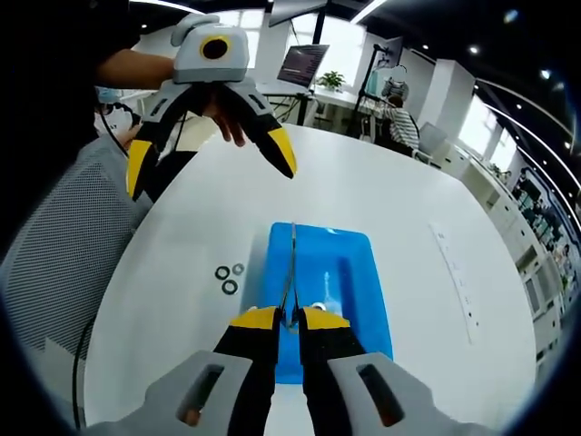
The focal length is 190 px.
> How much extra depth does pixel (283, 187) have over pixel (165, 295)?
0.18 m
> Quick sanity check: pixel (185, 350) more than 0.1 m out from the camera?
Yes
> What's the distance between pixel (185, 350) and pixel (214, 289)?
0.08 m
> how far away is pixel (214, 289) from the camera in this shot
0.20 m
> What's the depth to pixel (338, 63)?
2.82 m
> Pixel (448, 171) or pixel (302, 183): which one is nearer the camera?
Pixel (302, 183)
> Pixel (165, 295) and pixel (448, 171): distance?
3.70 m
